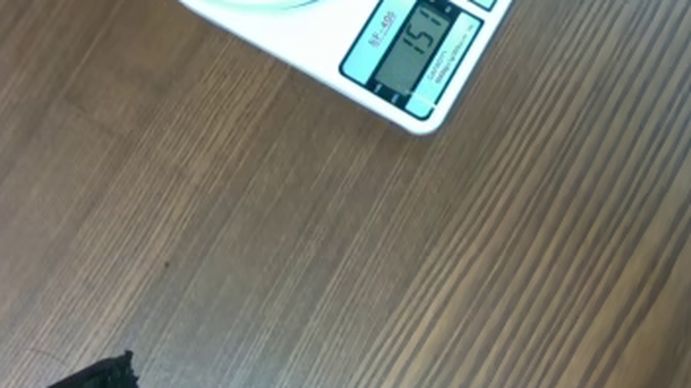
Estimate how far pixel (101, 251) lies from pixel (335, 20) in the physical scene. around 6.9 inches
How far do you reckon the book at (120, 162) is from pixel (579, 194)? There isn't a book in this view.
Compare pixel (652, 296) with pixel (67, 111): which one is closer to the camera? pixel (652, 296)
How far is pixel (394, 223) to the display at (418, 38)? around 4.0 inches
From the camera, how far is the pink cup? This photo doesn't show any pink cup.
